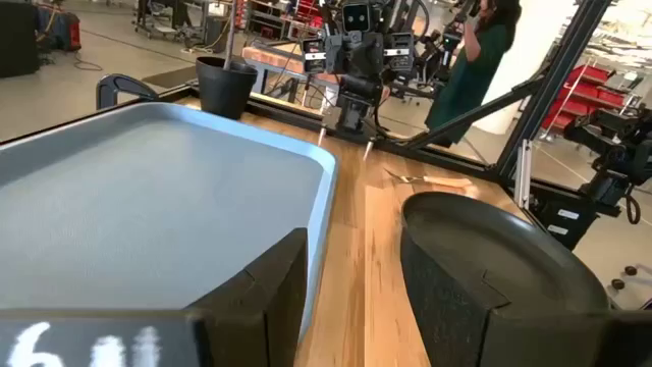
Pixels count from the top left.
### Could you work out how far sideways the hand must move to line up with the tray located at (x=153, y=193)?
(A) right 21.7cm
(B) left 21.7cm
(B)

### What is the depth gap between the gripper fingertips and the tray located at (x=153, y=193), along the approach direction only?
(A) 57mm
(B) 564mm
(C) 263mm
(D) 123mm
(C)

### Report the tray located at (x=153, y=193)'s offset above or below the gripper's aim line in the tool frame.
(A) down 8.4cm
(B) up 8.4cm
(A)

